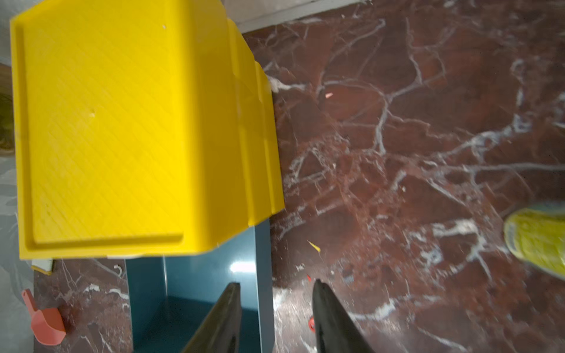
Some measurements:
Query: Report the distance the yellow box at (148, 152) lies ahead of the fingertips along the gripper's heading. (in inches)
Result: Approx. 2.7in
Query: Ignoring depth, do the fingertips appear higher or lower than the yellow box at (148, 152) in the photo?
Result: Lower
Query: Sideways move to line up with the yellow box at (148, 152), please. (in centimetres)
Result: Left: 9.0cm
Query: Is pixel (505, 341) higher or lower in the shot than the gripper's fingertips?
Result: Lower
